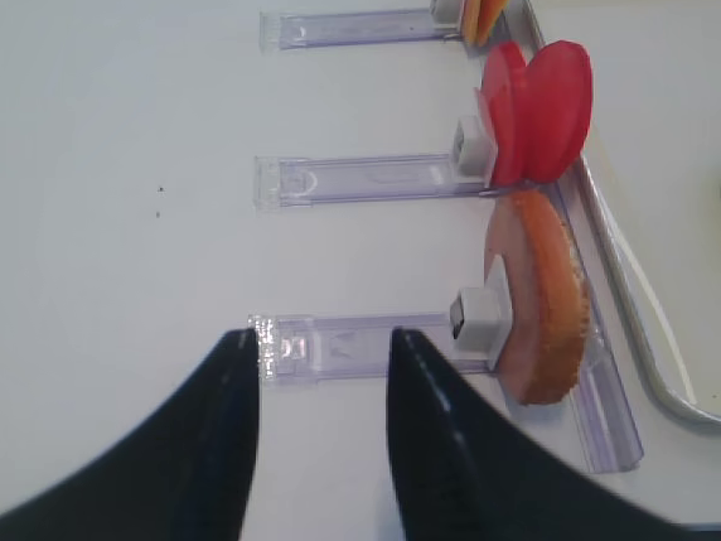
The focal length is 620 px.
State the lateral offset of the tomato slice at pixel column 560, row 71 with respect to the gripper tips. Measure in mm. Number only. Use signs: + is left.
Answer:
-130
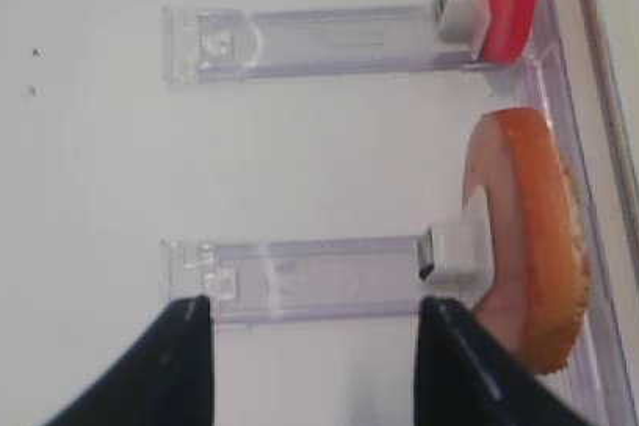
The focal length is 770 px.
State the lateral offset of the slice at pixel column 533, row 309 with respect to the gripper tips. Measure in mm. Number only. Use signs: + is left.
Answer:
-68
